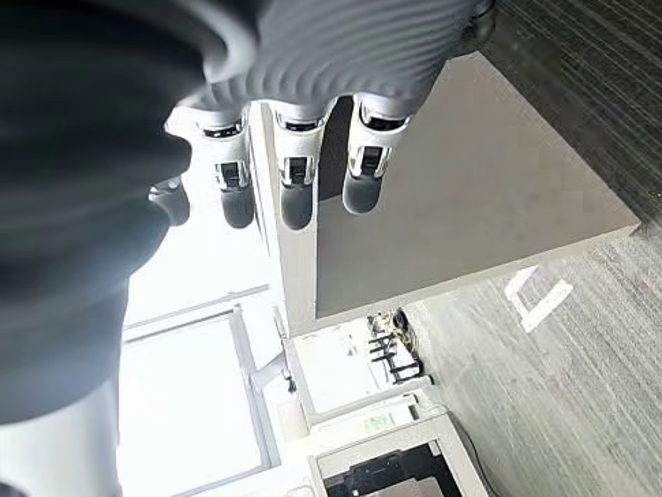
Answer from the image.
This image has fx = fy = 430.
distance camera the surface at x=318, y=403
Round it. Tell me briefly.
The z-distance from the camera to the surface at x=318, y=403 is 82 inches.
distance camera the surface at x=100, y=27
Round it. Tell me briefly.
The z-distance from the camera to the surface at x=100, y=27 is 2 inches.
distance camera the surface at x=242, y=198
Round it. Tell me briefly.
The z-distance from the camera to the surface at x=242, y=198 is 7 inches.
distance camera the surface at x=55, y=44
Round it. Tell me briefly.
The z-distance from the camera to the surface at x=55, y=44 is 2 inches.
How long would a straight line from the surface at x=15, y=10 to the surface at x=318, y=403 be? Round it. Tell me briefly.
Measured in 3D, the distance from the surface at x=15, y=10 to the surface at x=318, y=403 is 86 inches.
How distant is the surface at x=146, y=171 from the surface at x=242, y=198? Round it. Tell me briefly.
Going straight from the surface at x=242, y=198 to the surface at x=146, y=171 covers 5 inches.
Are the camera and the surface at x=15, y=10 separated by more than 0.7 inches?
Yes
